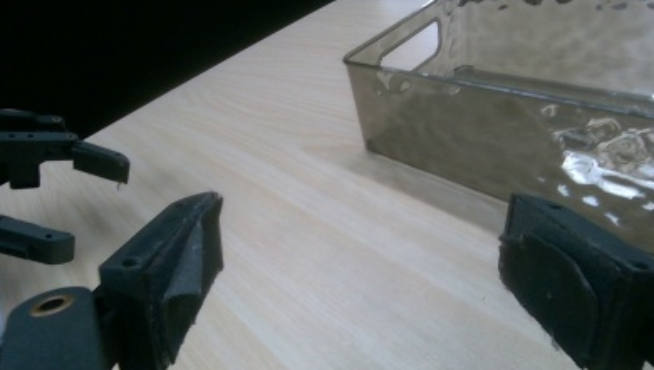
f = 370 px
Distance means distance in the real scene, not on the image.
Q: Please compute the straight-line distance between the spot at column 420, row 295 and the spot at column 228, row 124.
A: The real-world distance between the spot at column 420, row 295 and the spot at column 228, row 124 is approximately 0.28 m.
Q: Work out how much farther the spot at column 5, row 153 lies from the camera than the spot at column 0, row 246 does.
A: Along the depth axis, the spot at column 5, row 153 lies beyond the spot at column 0, row 246 by 0.04 m.
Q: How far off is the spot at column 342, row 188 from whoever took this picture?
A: The camera's distance to the spot at column 342, row 188 comes out to 0.27 m.
